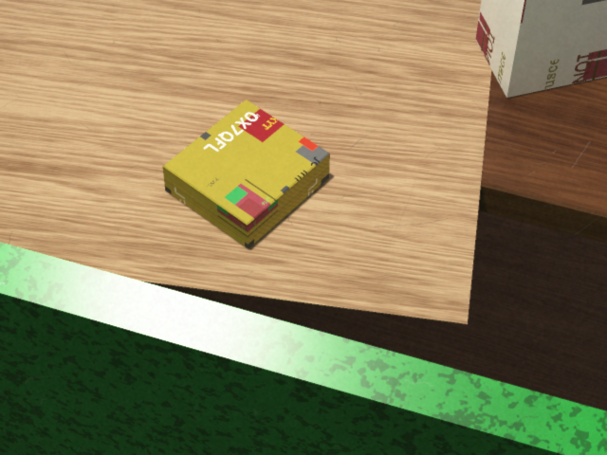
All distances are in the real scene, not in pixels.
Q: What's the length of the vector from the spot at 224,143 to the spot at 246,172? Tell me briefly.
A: Somewhere around 1.2 inches.
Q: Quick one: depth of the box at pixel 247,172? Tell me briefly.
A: Roughly 34.0 inches.
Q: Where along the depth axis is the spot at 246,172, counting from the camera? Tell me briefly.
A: Around 34.0 inches.
